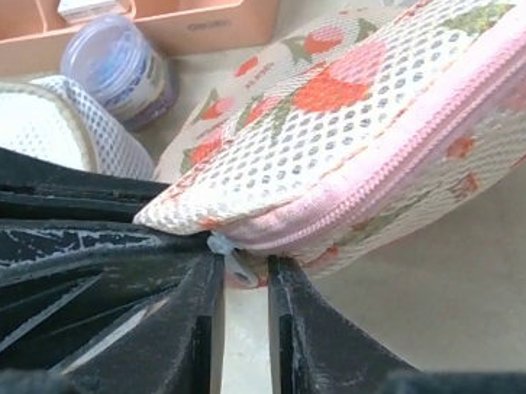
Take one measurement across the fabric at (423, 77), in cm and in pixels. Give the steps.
Real size: about 4.0 cm
Endpoints: (394, 17), (479, 190)
Size in the image = sqrt((479 - 394)^2 + (190 - 17)^2) = 193 px
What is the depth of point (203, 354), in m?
0.091
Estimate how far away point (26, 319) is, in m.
0.140
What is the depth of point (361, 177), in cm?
11.0
